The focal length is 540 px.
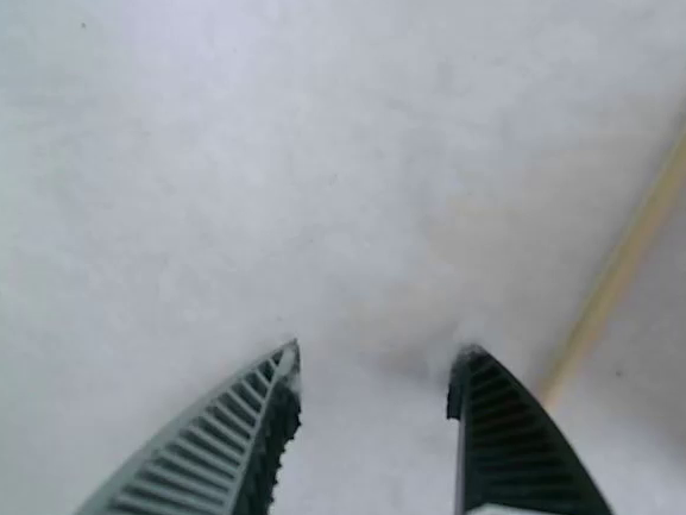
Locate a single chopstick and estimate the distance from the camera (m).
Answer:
(641, 234), 0.123 m

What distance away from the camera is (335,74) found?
11.9 cm

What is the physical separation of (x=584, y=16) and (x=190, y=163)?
0.297 ft

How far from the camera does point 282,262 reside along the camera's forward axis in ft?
0.422

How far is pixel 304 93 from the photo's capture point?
0.120 metres

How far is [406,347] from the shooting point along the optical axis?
0.432 ft

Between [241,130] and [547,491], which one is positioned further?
[241,130]

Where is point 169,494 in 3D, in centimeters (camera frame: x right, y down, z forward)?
(-2.9, 3.9, 8.8)

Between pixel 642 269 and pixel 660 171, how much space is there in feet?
0.071

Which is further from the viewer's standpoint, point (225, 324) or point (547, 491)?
point (225, 324)

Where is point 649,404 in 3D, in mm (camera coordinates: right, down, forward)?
(72, 35, 130)

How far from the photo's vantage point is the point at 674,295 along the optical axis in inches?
4.90

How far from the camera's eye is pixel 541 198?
123 millimetres

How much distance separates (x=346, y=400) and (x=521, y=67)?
3.40 inches

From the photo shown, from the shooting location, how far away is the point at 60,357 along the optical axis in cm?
13.8

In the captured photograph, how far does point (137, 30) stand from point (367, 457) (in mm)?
115

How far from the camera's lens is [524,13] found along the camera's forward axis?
11.5cm

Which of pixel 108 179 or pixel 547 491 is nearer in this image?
pixel 547 491
